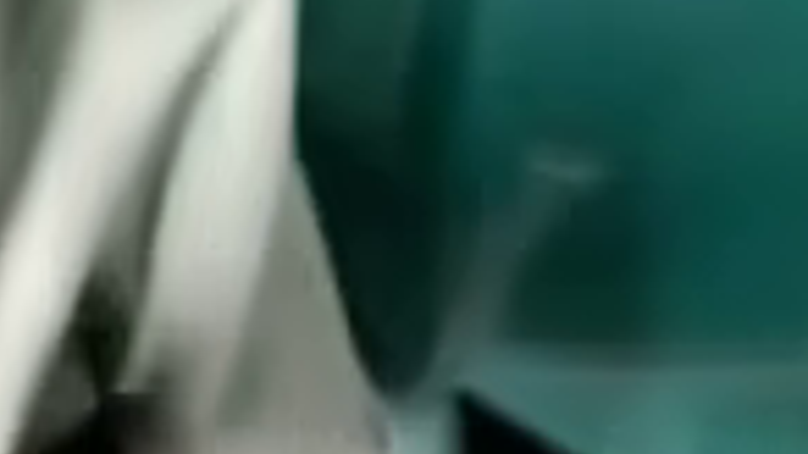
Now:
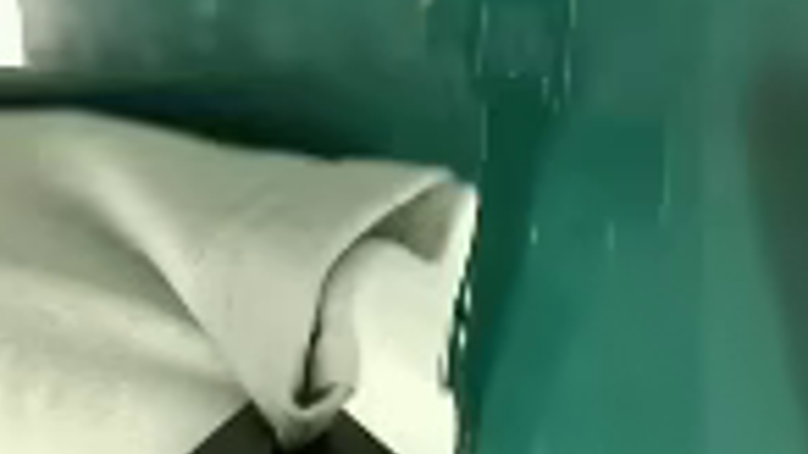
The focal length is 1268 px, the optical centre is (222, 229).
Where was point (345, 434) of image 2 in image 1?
on the gripper
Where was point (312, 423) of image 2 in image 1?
on the gripper
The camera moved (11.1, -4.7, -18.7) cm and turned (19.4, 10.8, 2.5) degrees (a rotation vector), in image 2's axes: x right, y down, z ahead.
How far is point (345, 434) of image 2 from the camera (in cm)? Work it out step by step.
Same point in image 1: it moves with the camera, so can't triangulate
Depth ≈ 15.0 cm
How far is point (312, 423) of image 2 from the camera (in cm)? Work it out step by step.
Same point in image 1: it moves with the camera, so can't triangulate
Depth ≈ 15.1 cm
